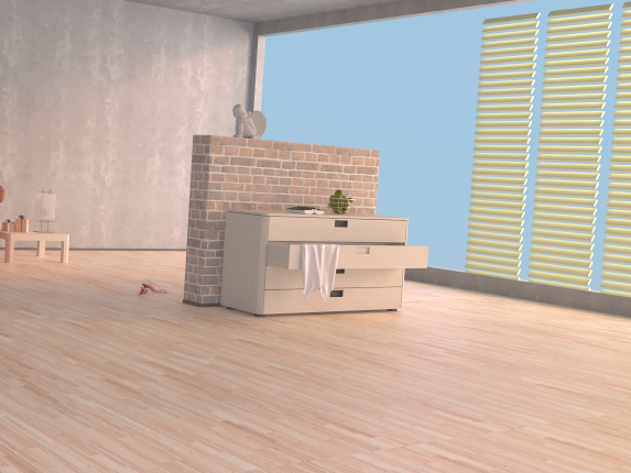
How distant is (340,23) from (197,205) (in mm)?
3976

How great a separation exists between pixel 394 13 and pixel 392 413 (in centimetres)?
592

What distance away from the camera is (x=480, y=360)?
15.8 ft

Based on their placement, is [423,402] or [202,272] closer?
[423,402]

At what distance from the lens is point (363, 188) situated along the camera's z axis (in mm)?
6750

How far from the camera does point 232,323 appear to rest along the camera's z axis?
539 cm

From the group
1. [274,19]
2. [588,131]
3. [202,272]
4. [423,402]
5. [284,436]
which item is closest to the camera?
[284,436]

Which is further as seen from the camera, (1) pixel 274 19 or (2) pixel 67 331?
(1) pixel 274 19

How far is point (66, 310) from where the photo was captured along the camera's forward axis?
5431 mm

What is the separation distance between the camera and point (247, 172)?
6109mm

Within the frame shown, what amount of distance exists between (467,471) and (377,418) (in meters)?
0.60

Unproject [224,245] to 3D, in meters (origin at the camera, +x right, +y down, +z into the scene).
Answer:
(-0.56, 0.06, 5.97)

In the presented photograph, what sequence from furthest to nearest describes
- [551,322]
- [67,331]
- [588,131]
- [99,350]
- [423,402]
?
1. [588,131]
2. [551,322]
3. [67,331]
4. [99,350]
5. [423,402]

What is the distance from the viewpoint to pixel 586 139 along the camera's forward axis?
7.34m

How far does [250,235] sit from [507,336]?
1.58m

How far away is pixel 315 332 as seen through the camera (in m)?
5.29

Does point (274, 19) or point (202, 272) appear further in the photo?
point (274, 19)

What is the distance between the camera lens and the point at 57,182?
918 centimetres

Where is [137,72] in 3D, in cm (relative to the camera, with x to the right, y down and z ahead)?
(-178, -164, 962)

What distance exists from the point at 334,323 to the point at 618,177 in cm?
267

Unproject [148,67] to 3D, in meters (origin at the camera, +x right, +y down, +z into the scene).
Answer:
(-1.68, -1.70, 9.69)

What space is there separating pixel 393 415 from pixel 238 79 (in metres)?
7.35

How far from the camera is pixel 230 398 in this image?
3.58 m
